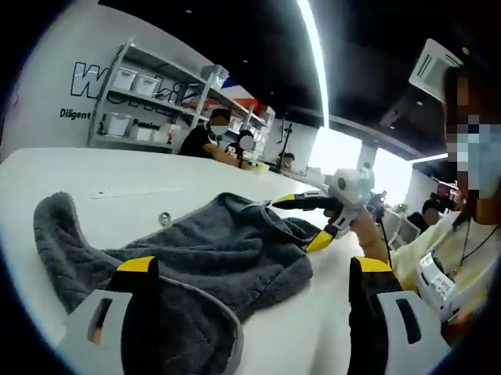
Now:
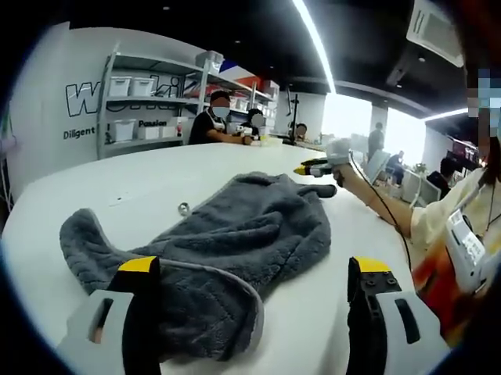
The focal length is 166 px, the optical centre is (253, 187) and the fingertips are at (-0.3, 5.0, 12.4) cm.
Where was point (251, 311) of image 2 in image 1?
[228, 336]
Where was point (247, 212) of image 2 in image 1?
[229, 234]
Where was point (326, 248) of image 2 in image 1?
[306, 281]
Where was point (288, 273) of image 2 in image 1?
[266, 301]
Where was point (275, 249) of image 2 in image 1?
[255, 275]
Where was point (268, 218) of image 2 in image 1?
[249, 243]
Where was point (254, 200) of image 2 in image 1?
[236, 223]
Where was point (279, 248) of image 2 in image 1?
[259, 274]
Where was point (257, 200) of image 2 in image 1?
[239, 223]
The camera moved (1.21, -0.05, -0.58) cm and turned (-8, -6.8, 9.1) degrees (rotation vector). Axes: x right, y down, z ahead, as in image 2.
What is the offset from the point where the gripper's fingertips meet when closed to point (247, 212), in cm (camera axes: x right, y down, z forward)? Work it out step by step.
Same point in image 1: (229, 234)
Lens distortion: small
With the camera's turn undone = (229, 234) rotated by (8, 6.8, -9.1) degrees = (255, 211)
Parallax in x = 255 - 247 = 8 px, too small to triangulate
Depth ≈ 31.6 cm
Right of the camera = (x - centre x) × depth / focal length = (247 - 253) × 31.6 / 166 = -1.1 cm
Down from the camera = (y - centre y) × depth / focal length = (212 - 187) × 31.6 / 166 = 4.8 cm
Offset = (right, down, depth) - fingertips = (-1.1, 4.8, 31.6) - (-0.3, 5.0, 12.4) = (-0.8, -0.2, 19.2) cm
Between the fingers? no
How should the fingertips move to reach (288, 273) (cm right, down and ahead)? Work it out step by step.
Same point in image 1: (266, 301)
Lens distortion: too large to triangulate
Depth ≈ 17.3 cm
Right of the camera ≈ 4.1 cm
Down from the camera ≈ 10.1 cm
Offset = (right, down, depth) - fingertips = (4.1, 10.1, 17.3) - (-0.3, 5.0, 12.4) = (4.4, 5.1, 4.9) cm
Between the fingers? no
